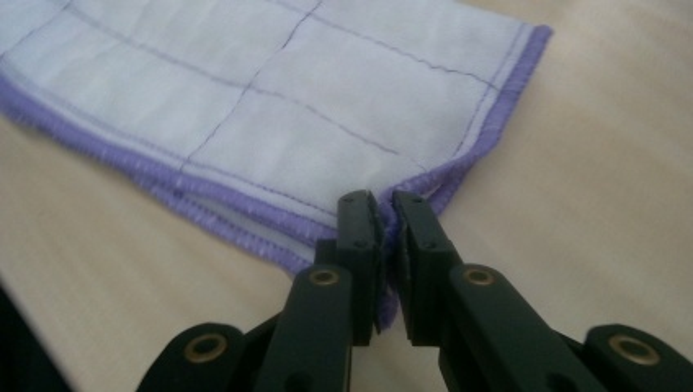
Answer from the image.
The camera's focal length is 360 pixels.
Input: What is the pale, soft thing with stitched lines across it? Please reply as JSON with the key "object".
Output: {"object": "cloth"}
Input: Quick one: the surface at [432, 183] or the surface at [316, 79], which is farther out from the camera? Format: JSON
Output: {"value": "surface at [316, 79]"}
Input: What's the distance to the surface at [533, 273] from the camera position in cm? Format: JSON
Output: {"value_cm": 12.7}
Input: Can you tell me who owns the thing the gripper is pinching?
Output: I can't tell who owns it from the photo.
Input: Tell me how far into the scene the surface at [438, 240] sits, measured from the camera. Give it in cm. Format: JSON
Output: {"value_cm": 7.6}
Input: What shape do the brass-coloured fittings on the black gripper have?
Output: They are round, like little rings.
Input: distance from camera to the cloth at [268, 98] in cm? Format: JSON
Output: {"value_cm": 16.6}
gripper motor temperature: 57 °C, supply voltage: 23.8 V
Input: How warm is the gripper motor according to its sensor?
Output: 57 °C
